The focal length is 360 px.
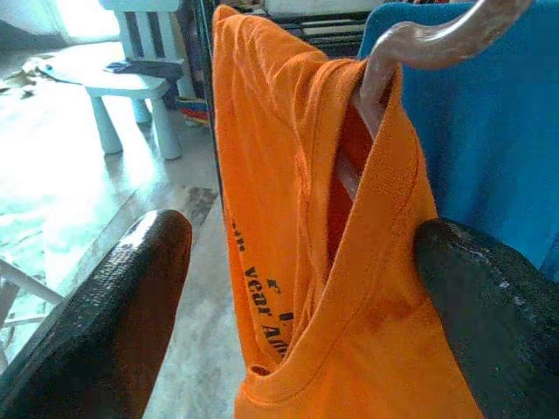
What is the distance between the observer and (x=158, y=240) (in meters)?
0.082

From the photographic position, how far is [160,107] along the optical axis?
1.169 metres

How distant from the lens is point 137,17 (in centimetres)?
118.3

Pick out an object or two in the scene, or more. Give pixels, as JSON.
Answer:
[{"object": "pink hanger", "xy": [420, 44]}]

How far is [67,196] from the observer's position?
46.04 inches

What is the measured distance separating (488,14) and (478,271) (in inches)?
1.88

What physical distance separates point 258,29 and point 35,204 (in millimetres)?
1262

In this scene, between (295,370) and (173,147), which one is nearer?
(295,370)

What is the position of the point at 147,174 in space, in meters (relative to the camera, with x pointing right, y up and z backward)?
(-0.474, 0.129, -1.250)

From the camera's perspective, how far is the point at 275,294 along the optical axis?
0.224 metres

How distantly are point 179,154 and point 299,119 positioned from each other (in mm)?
1266

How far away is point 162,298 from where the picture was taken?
79 mm

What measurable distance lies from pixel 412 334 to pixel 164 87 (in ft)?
4.016

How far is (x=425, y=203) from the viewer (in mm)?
90

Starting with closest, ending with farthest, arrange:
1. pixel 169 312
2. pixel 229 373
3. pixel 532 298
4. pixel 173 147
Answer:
pixel 532 298, pixel 169 312, pixel 229 373, pixel 173 147

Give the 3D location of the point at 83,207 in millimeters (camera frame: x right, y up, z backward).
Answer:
(-637, 11, -1135)

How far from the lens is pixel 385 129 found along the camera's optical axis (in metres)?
0.080

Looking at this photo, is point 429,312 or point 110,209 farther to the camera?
point 110,209
